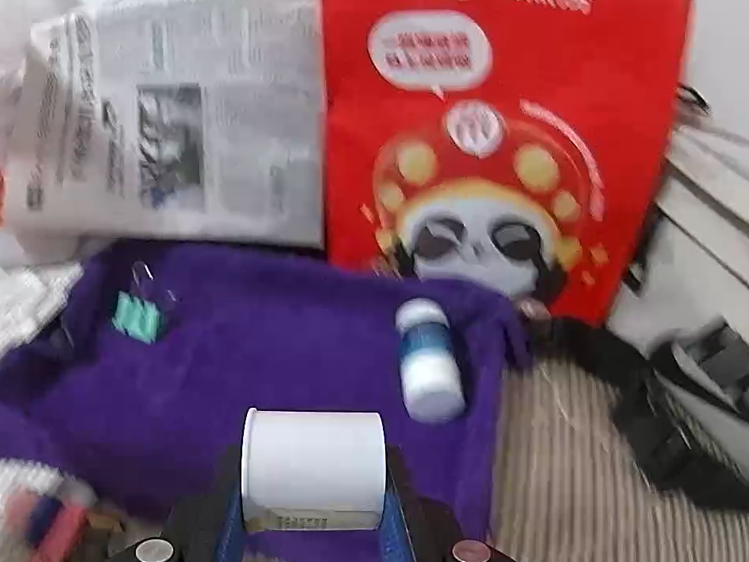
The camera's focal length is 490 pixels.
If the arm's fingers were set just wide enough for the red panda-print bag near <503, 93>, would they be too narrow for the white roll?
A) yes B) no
B) no
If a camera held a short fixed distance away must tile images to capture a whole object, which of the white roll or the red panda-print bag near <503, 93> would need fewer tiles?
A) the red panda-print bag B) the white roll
B) the white roll
